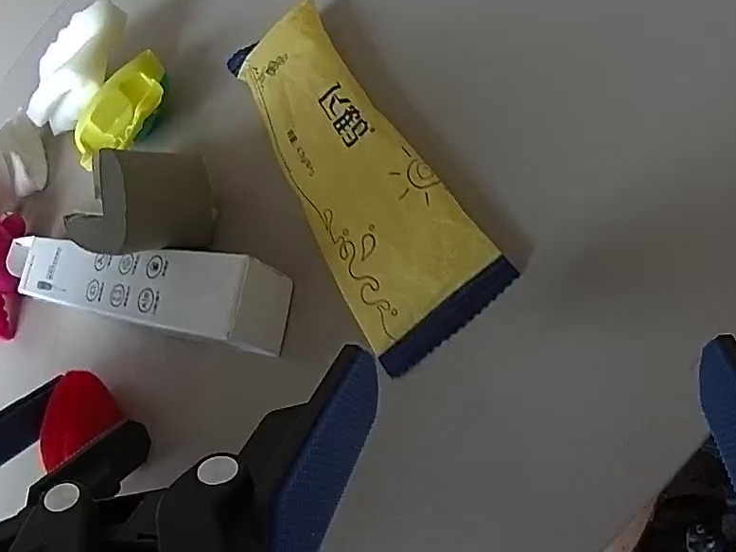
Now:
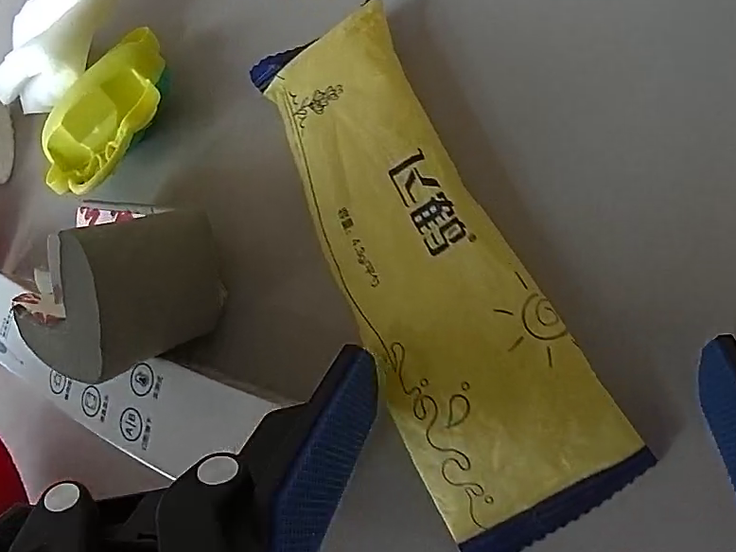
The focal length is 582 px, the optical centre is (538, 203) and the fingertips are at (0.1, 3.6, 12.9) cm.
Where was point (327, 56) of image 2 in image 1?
[276, 38]
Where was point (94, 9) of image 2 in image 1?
[106, 39]
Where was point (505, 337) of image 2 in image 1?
[396, 190]
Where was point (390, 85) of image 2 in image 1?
[318, 47]
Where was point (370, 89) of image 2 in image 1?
[304, 52]
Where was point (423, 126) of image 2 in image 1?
[340, 68]
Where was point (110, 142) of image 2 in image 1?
[128, 126]
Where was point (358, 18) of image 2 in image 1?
[296, 11]
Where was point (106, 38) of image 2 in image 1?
[118, 59]
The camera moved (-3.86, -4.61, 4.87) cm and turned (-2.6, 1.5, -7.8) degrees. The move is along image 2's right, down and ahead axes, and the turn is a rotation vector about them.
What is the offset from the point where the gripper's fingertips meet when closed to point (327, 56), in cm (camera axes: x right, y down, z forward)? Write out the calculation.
Same point in image 1: (276, 38)
Lens distortion: too large to triangulate
Depth ≈ 14.7 cm
Right of the camera ≈ -5.7 cm
Down from the camera ≈ -4.0 cm
From the fingertips = (right, down, depth) − fingertips = (-5.7, -4.0, 14.7) − (0.1, 3.6, 12.9) = (-5.8, -7.6, 1.8) cm
Is that point where the fingertips would close? no
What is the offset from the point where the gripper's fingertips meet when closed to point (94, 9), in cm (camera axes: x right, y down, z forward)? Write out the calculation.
Same point in image 1: (106, 39)
Lens distortion: too large to triangulate
Depth ≈ 15.5 cm
Right of the camera ≈ -16.0 cm
Down from the camera ≈ -7.0 cm
From the fingertips = (right, down, depth) − fingertips = (-16.0, -7.0, 15.5) − (0.1, 3.6, 12.9) = (-16.1, -10.6, 2.6) cm
Is that point where the fingertips would close? no
